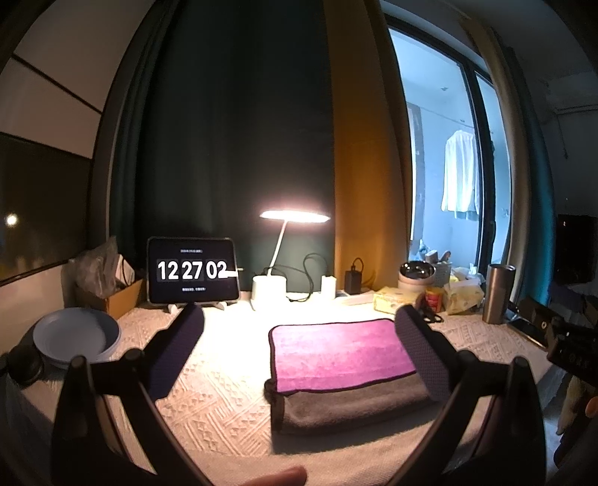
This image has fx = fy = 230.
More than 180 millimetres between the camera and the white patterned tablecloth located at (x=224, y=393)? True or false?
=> True.
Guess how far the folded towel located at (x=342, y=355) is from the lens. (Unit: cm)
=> 37.6 centimetres.
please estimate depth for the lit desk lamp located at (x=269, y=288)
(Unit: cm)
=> 61.1 centimetres.
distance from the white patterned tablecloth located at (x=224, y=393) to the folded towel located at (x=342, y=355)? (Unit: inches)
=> 8.6 inches.
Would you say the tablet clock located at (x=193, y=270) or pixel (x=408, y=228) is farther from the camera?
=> Pixel (x=408, y=228).
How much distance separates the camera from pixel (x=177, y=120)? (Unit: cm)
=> 55.6 centimetres.
